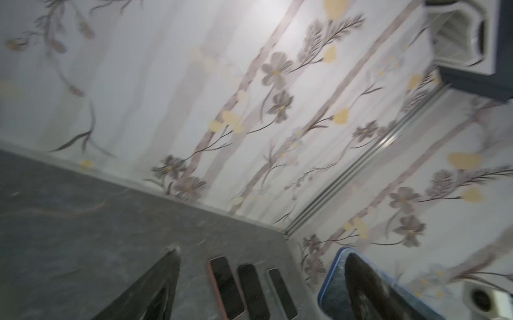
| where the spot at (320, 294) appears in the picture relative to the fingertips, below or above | Below. |
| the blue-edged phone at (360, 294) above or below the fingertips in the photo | Below. |
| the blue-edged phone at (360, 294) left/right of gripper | Right. |
